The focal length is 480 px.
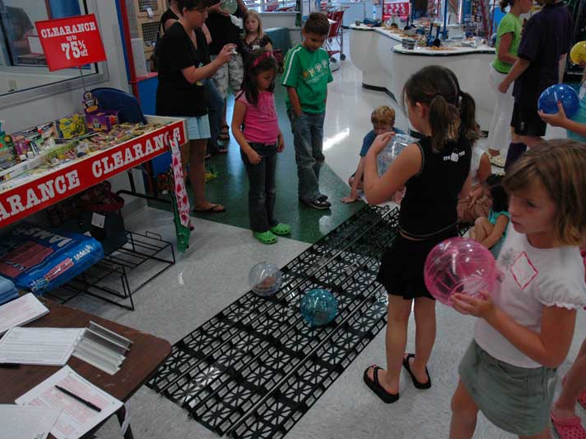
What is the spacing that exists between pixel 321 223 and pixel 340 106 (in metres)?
3.76

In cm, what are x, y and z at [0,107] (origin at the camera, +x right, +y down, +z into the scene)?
(-170, -65, 278)

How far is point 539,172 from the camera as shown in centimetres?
105

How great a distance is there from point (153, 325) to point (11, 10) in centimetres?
299

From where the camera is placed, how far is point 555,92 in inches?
92.4

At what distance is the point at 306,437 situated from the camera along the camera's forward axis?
190cm

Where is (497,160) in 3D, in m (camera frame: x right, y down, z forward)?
(1.92, -0.56, 4.53)

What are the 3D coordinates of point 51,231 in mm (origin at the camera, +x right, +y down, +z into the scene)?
(-1409, 70, 2788)

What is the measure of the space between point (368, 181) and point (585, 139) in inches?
45.8

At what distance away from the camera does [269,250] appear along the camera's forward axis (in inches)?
129

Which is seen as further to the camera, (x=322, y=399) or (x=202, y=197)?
(x=202, y=197)

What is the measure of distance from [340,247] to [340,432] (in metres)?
1.48

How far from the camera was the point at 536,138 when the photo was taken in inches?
141

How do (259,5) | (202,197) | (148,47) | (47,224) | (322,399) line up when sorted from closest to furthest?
(322,399) → (47,224) → (202,197) → (148,47) → (259,5)

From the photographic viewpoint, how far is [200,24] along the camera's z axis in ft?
10.3

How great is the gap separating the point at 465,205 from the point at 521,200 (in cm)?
238

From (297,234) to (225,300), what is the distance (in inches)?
35.2

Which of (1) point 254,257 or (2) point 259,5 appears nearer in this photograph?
(1) point 254,257

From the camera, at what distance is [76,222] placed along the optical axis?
3024mm

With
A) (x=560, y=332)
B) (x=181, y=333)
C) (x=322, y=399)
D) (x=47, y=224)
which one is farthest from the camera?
(x=47, y=224)

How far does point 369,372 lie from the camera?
214 cm

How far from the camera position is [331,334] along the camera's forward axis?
2429 millimetres
